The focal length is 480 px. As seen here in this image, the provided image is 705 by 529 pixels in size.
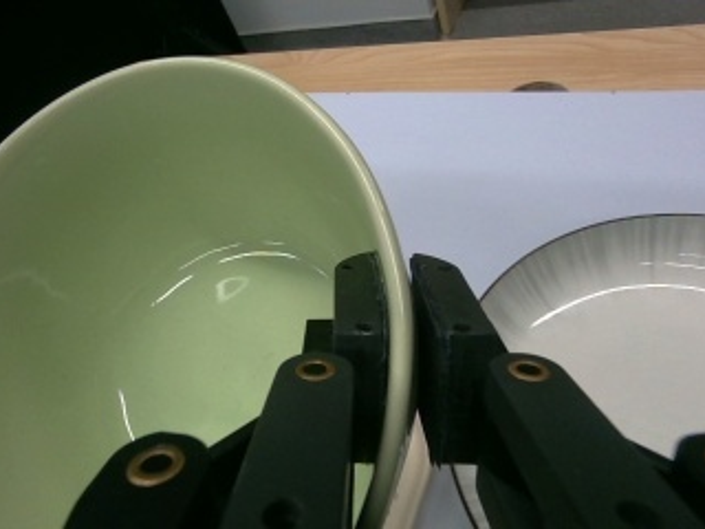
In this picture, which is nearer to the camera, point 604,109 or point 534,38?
point 604,109

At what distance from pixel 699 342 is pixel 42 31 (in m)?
1.341

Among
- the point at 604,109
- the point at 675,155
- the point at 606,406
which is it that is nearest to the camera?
the point at 606,406

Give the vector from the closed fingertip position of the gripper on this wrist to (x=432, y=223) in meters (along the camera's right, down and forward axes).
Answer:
(0.041, -0.031, 0.181)

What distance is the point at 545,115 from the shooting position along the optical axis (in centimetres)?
31.3

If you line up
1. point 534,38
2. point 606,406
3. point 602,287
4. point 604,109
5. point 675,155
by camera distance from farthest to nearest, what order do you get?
1. point 534,38
2. point 604,109
3. point 675,155
4. point 602,287
5. point 606,406

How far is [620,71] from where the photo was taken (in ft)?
1.102

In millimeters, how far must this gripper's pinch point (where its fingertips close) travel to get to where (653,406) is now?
155

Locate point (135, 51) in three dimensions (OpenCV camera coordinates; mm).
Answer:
(-588, -577, 1290)

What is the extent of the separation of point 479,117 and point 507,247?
11.4cm

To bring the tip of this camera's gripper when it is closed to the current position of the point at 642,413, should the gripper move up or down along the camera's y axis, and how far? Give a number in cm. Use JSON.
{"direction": "down", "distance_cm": 5.6}

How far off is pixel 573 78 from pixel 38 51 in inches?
46.72

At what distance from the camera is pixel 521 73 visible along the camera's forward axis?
37.0 cm

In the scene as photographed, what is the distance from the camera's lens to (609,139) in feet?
0.933

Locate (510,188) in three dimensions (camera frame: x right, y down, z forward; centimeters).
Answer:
(9.5, -4.6, 28.9)

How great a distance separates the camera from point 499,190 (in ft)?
0.955

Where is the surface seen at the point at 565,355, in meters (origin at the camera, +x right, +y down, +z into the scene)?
(0.097, 0.042, 0.217)

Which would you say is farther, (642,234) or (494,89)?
(494,89)

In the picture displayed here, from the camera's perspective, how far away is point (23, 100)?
1.065 meters

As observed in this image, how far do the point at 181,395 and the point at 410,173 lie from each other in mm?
233

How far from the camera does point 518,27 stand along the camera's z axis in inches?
52.11

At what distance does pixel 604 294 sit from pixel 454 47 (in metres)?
0.283

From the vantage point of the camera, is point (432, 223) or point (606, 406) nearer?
point (606, 406)

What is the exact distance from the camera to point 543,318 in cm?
22.6

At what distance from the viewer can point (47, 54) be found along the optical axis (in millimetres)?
1090
